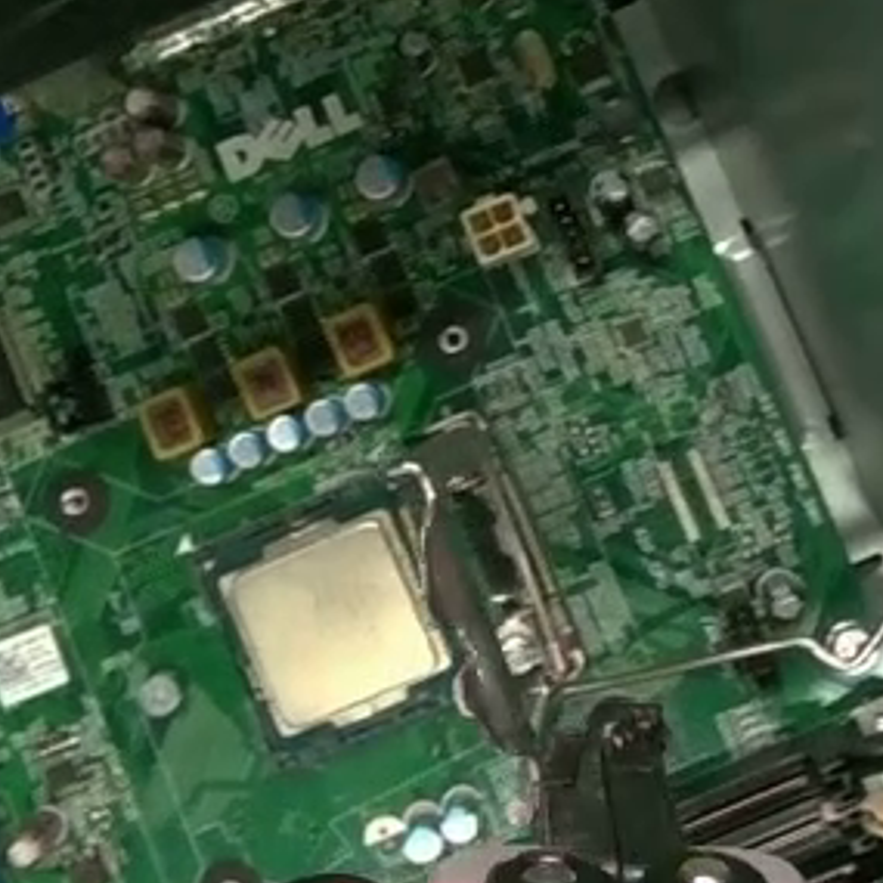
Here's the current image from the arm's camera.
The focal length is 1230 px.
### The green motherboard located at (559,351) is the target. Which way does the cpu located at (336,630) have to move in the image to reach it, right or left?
right

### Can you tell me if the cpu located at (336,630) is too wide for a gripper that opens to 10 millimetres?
yes

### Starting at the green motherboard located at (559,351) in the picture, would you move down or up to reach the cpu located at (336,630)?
down

